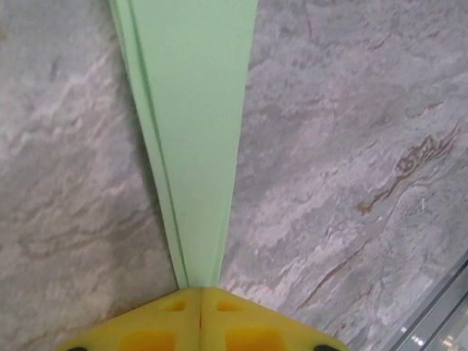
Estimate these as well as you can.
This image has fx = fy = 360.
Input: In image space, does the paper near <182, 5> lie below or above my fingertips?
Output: Above.
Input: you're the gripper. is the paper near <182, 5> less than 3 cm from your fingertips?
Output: Nope.
